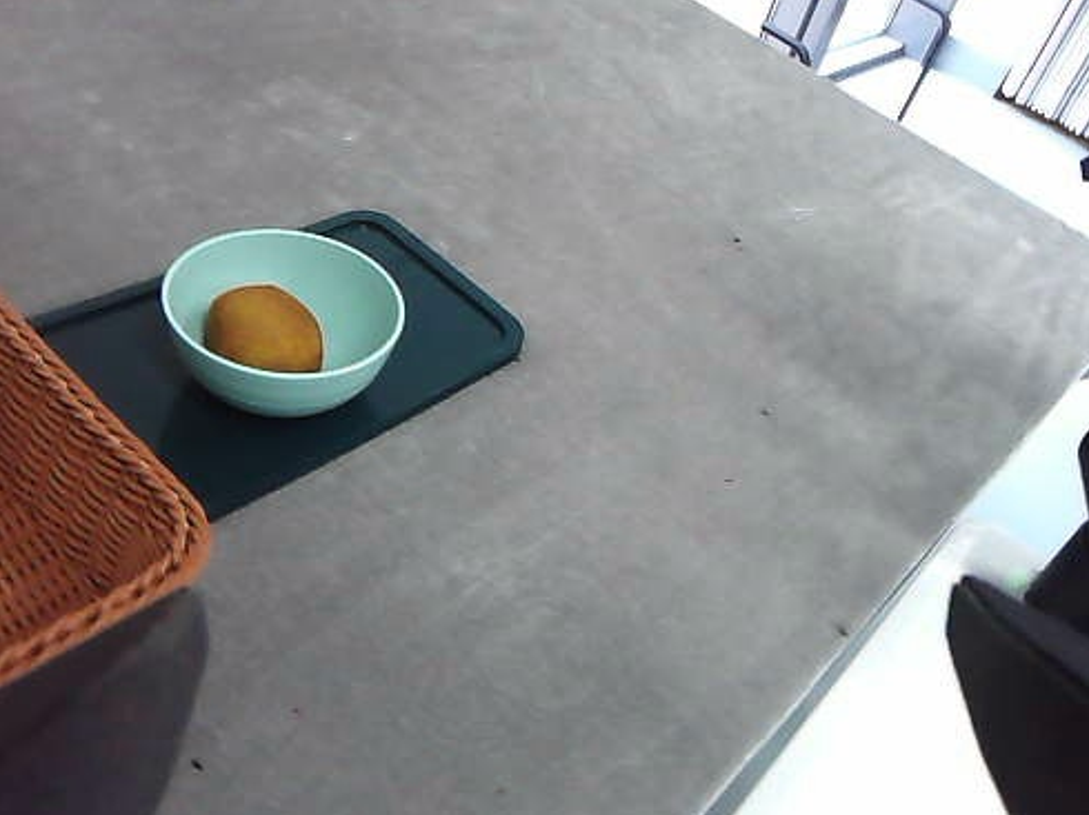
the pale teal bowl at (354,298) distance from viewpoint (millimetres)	573
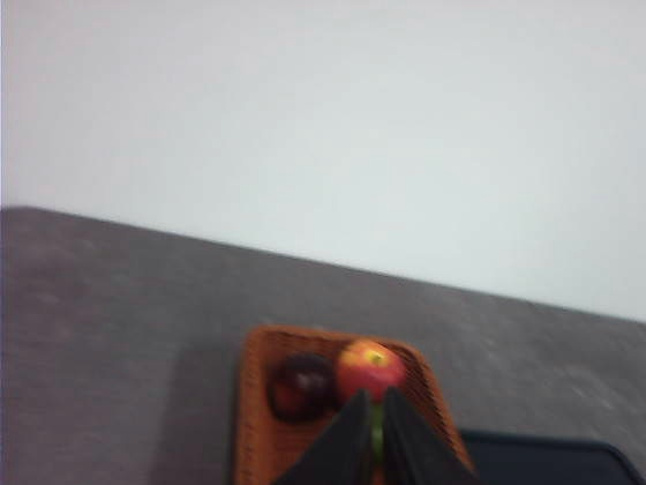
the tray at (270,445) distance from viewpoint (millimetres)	466
